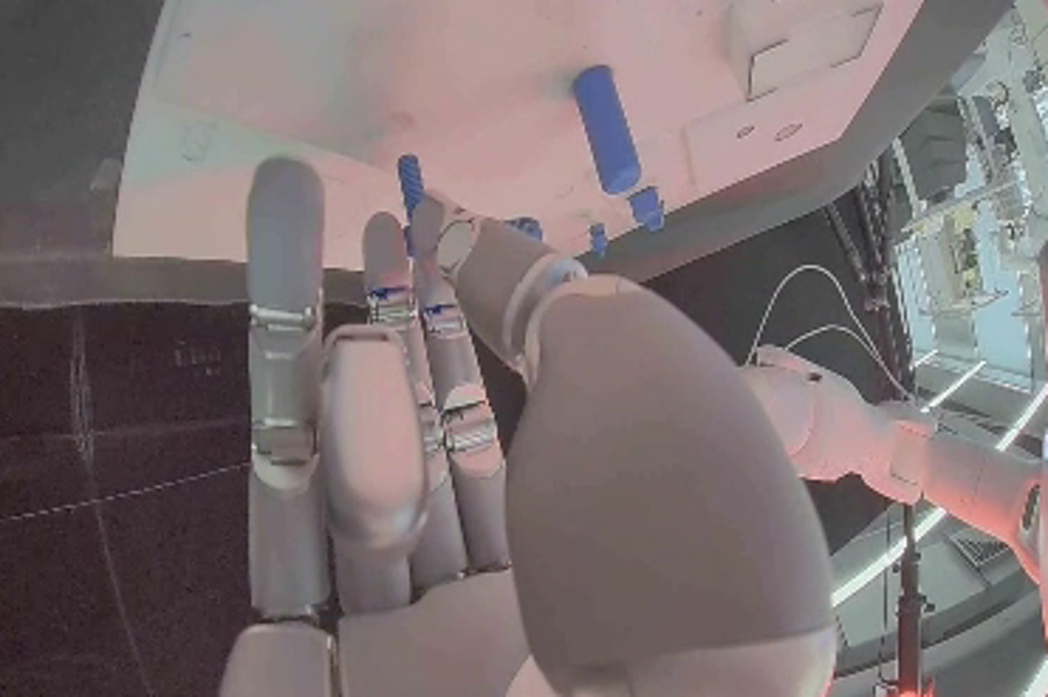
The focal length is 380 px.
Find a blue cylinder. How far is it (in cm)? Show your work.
Position in the image: (597, 97)
Opposite edges: (588, 69), (625, 190)
Size in the image = √((625 - 588)² + (190 - 69)²) = 127 px
Actual size ≈ 4.4 cm
Depth = focal length · actual size / size in the image = 380 · 4.4 / 127 = 13.2 cm
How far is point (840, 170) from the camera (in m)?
0.40
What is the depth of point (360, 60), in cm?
10.5
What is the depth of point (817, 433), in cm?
32.4
